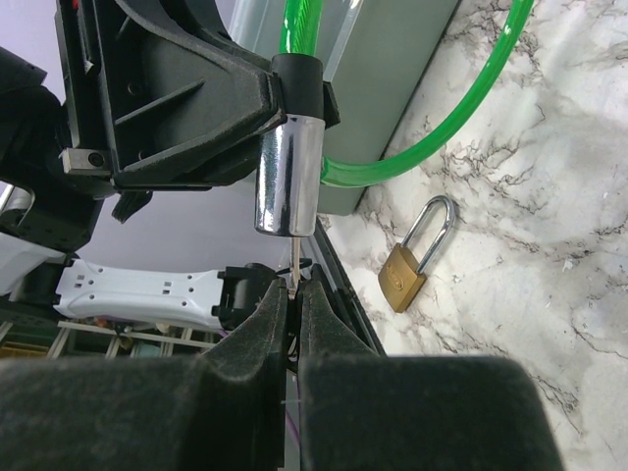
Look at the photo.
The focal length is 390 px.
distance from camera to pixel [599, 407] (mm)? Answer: approximately 198 mm
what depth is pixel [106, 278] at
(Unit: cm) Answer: approximately 46.1 cm
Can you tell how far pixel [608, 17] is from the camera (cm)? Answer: approximately 24.2 cm
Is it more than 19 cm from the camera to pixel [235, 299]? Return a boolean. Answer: true
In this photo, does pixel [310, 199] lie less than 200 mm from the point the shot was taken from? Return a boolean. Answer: true
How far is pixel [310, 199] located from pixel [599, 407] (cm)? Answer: approximately 19.3 cm
